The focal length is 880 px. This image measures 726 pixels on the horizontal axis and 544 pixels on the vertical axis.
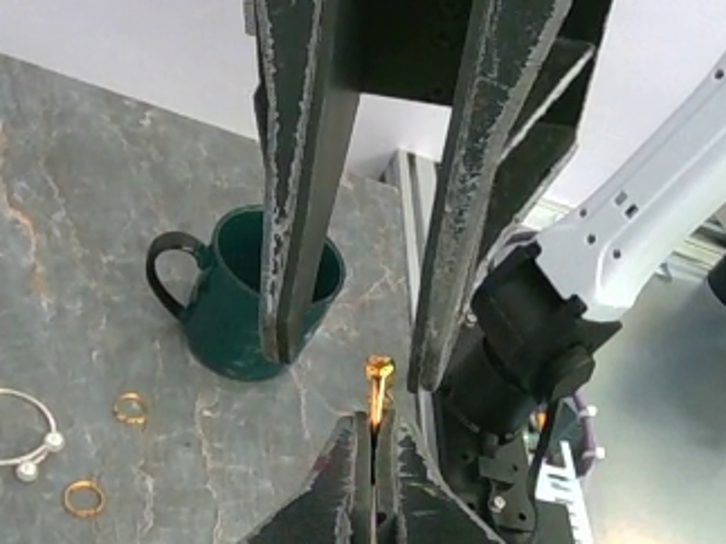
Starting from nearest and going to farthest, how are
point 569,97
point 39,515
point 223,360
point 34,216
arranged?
point 569,97 → point 39,515 → point 223,360 → point 34,216

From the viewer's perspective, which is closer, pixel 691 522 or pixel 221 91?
pixel 691 522

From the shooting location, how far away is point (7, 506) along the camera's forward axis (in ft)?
1.530

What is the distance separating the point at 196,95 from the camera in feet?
2.644

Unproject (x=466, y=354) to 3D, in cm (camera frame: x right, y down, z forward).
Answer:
(7.4, 5.9, 62.5)

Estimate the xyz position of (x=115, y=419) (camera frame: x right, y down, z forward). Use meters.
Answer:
(-0.149, 0.089, 0.531)

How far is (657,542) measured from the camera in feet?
2.098

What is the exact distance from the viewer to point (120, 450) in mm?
517

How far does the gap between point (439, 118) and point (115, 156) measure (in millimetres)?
313

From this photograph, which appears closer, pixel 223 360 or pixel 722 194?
pixel 722 194

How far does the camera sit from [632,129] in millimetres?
887

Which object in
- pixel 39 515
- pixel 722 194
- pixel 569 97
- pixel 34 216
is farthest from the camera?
pixel 34 216

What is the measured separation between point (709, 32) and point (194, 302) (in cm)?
55.2

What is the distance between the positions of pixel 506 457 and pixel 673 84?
0.439 metres

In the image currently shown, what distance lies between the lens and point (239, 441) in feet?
1.826

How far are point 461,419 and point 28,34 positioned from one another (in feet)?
1.594

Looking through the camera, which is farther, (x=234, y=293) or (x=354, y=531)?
(x=234, y=293)

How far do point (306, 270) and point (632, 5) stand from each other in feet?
2.397

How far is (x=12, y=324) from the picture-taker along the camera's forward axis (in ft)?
1.795

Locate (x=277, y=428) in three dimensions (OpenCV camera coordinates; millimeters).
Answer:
(-56, 103, 576)

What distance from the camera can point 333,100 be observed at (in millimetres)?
164

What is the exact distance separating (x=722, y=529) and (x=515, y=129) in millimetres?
620

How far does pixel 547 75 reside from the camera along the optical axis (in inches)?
6.80
